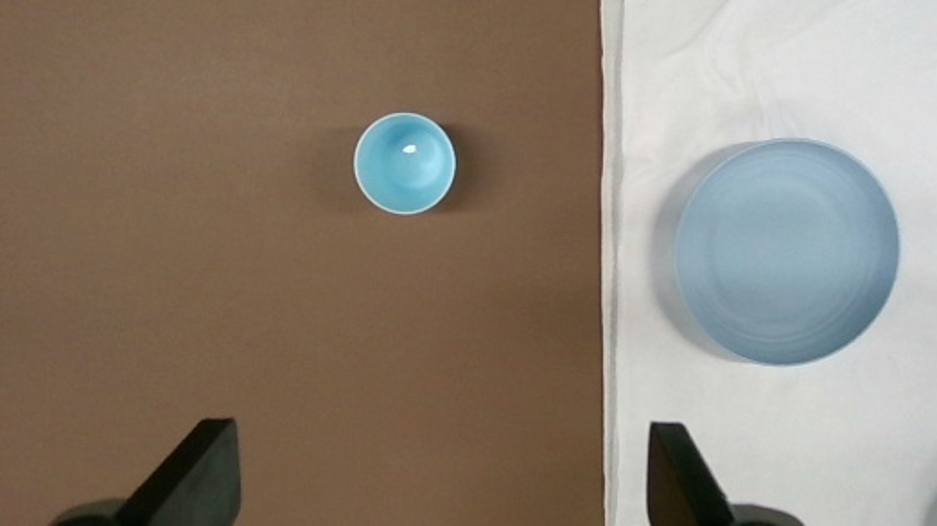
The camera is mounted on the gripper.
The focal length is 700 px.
* **fingertip approach distance the blue cup located at (402, 162):** 43.3 centimeters
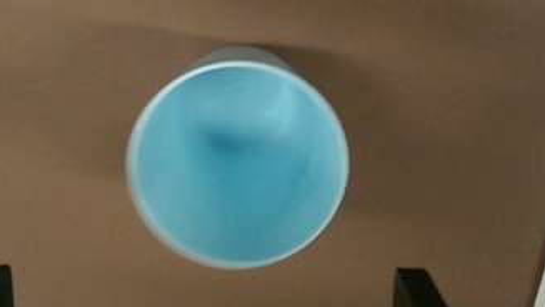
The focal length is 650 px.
* **fingertip approach distance the upright blue cup located at (239, 166):** 14.1 centimeters
